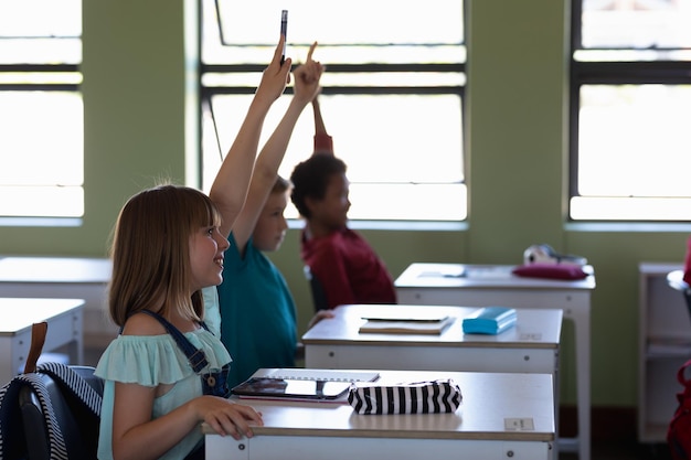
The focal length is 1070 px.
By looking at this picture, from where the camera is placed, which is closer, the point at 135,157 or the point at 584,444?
the point at 584,444

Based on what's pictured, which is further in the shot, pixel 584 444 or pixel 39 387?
pixel 584 444

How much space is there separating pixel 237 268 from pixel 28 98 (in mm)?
3246

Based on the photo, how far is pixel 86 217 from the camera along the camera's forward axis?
214 inches

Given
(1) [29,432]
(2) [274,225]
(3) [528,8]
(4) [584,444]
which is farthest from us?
(3) [528,8]

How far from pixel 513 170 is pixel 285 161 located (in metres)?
1.26

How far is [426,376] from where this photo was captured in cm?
241

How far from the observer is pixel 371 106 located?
5.55 m

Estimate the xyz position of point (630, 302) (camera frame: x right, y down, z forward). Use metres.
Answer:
(1.37, 0.35, 5.14)

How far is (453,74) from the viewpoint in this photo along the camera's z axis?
214 inches

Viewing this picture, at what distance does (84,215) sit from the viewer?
5.45 meters

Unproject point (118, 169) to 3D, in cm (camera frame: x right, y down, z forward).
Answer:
(-115, -31, 539)

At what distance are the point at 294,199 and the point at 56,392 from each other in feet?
6.91

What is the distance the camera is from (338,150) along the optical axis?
5621mm

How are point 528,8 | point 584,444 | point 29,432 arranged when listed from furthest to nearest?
point 528,8 > point 584,444 > point 29,432

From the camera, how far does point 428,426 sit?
1.96m

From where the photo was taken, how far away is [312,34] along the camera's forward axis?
5.54 meters

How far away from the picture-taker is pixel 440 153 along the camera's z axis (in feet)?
18.2

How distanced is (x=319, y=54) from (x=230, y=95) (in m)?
0.52

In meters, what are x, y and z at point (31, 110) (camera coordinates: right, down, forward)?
(-1.69, -0.64, 5.73)

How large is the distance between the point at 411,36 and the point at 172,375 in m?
3.75

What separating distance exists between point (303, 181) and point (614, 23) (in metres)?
2.04
